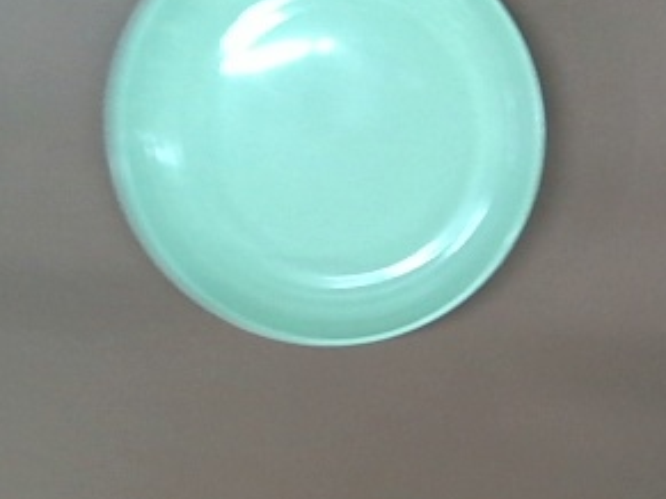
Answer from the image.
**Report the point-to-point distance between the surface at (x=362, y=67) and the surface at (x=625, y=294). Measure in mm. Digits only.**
172

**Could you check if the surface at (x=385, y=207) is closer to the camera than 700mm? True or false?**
True

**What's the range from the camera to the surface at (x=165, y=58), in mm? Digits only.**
429

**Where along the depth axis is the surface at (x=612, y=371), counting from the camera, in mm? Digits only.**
441

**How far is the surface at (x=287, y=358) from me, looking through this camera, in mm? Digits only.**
466

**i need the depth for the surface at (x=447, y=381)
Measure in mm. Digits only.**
455

